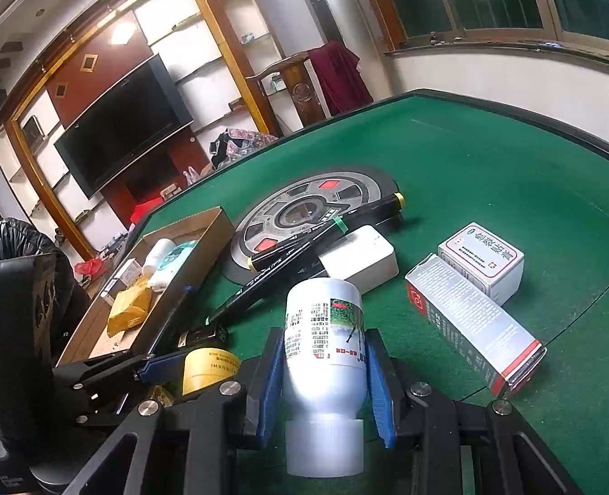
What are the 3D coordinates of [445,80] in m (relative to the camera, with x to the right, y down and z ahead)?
(0.818, -1.019, 1.280)

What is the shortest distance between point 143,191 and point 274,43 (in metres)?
1.640

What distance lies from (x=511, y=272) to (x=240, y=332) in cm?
20.4

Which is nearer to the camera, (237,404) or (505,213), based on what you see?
(237,404)

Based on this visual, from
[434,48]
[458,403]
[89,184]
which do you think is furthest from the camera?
[89,184]

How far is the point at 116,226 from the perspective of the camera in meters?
2.218

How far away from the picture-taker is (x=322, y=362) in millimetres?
91

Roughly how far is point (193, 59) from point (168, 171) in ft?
3.186

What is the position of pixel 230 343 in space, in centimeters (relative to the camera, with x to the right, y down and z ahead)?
(-6.2, 7.8, 21.3)

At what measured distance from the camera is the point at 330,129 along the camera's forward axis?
0.602 m

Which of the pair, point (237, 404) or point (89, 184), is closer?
point (237, 404)

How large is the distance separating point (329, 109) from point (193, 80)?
4.408ft

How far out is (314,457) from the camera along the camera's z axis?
0.246 feet

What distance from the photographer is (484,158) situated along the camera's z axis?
10.74 inches

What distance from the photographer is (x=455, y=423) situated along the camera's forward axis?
5.6 cm

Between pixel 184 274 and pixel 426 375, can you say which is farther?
pixel 184 274

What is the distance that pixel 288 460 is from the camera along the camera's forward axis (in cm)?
8.1

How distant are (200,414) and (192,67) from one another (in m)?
2.390

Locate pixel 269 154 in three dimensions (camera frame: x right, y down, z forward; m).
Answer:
(-0.085, -0.218, 0.624)

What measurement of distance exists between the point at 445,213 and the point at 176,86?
232.5 centimetres

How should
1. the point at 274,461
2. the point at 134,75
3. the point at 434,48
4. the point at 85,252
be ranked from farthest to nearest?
1. the point at 85,252
2. the point at 134,75
3. the point at 434,48
4. the point at 274,461

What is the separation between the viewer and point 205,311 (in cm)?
26.2

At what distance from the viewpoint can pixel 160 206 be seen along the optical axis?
70.5 centimetres
